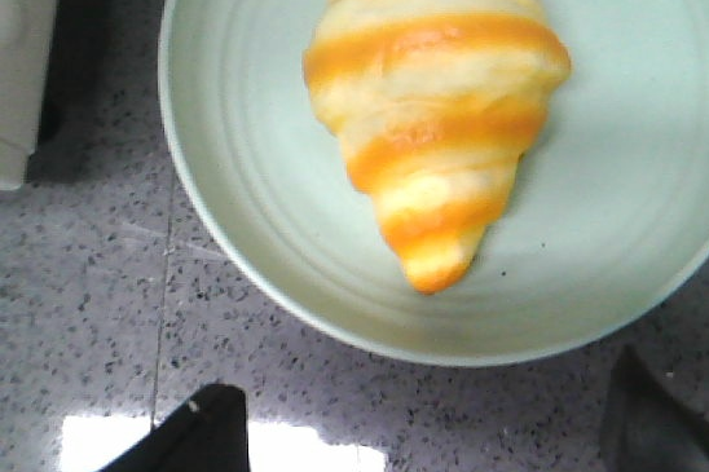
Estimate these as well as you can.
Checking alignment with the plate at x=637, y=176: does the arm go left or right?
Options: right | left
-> right
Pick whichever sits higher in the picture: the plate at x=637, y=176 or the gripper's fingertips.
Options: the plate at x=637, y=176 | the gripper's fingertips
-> the plate at x=637, y=176
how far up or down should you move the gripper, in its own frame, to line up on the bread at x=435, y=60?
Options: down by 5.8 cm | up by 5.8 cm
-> up by 5.8 cm
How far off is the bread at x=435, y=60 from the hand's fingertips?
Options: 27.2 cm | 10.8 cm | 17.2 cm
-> 10.8 cm
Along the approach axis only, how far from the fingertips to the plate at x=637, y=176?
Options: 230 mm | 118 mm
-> 118 mm
